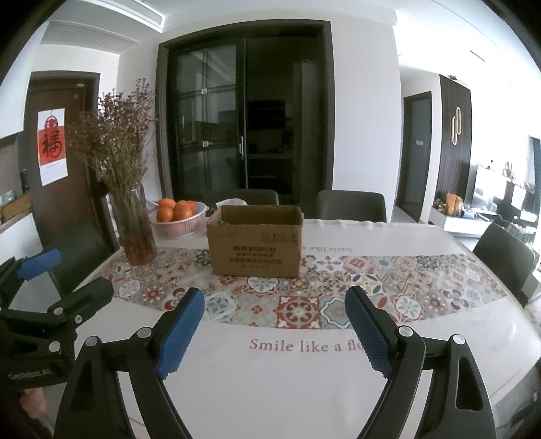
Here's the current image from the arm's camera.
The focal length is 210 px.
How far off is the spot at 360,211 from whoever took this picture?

Approx. 0.937 m

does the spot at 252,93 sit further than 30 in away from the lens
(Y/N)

Y

